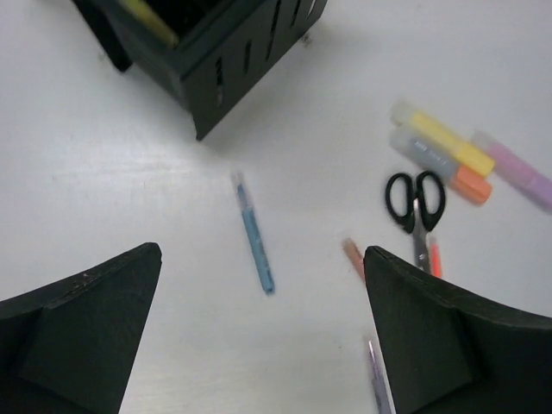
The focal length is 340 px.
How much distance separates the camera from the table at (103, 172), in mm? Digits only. 312
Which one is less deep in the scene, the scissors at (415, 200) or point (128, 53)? point (128, 53)
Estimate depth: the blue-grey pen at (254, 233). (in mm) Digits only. 320
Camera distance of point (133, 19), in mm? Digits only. 200
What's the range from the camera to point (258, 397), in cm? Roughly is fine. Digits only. 31
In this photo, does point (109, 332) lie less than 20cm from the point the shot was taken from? Yes
